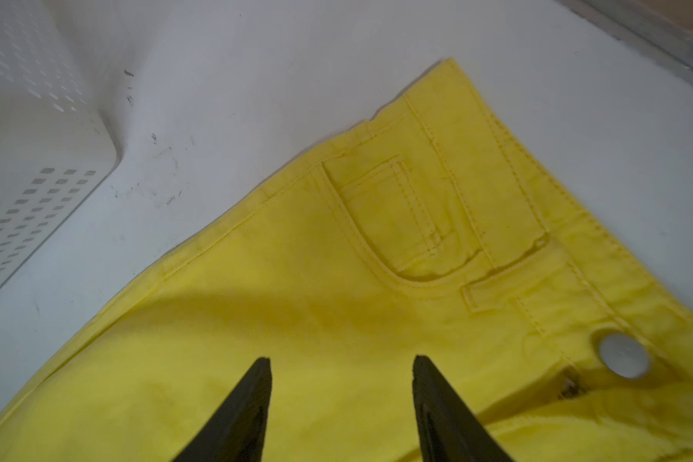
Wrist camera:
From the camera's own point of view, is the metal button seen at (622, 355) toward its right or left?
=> Right
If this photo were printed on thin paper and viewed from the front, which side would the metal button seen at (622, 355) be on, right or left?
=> Right
